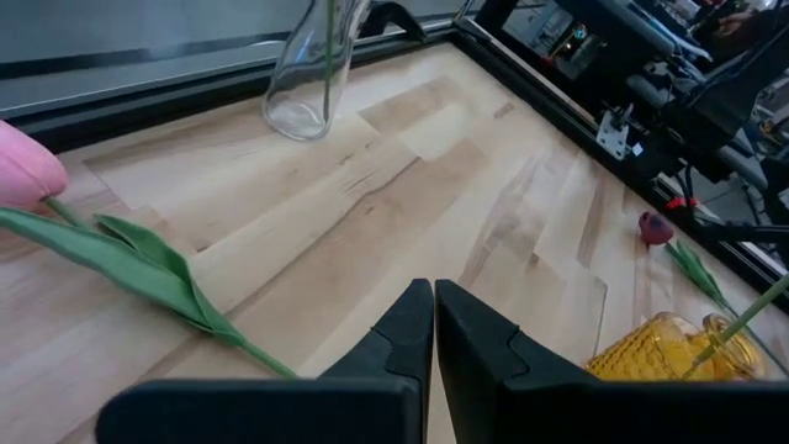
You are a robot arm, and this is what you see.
If the camera had to face the stem seen at (248, 345) squarely, which way would it rotate, right or left? Answer: left
If a scanner read the photo column by column starting from the left, which would it reach first: the stem seen at (248, 345) or the pink tulip seen at (33, 178)? Answer: the pink tulip
In a re-render with exponential distance fog, which would show stronger contrast, the pink tulip seen at (33, 178) or the yellow vase seen at (654, 355)? Answer: the pink tulip
In a left-right flipped copy of this image, is the gripper to the left or right of the yellow vase seen at (654, 355)? Answer: right
Suppose an object were set at the exact midpoint of the pink tulip seen at (33, 178) and the yellow vase seen at (654, 355). Would it show up left of the pink tulip seen at (33, 178) in the image? Answer: no
